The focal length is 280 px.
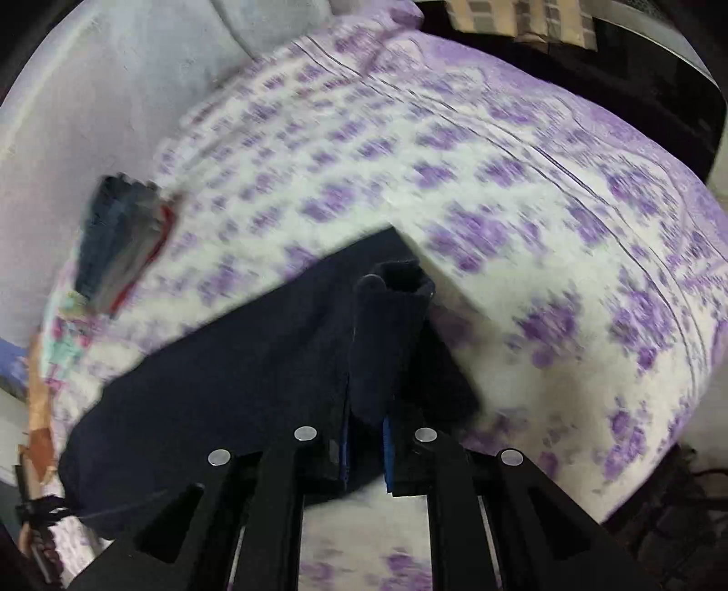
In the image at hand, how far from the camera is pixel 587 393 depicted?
0.128 m

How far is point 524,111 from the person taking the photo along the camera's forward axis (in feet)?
0.862

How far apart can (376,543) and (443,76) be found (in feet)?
2.154

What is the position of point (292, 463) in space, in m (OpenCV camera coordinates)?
(-0.020, 0.042, 0.066)

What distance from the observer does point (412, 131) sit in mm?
304

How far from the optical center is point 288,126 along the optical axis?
0.445 m

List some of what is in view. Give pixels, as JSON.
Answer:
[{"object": "dark navy folded pants", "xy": [218, 373]}]

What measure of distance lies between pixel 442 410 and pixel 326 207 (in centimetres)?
22.9

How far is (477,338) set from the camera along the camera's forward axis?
0.169 metres

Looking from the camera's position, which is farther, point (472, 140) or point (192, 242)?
point (192, 242)

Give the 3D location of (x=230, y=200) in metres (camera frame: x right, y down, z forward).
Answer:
(-0.209, -0.168, 0.377)

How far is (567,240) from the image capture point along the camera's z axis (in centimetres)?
17.3

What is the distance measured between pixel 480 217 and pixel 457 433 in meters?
0.168

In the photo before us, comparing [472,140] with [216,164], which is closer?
[472,140]

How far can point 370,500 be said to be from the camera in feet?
0.476

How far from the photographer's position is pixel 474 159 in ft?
0.805

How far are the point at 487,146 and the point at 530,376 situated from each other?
245mm
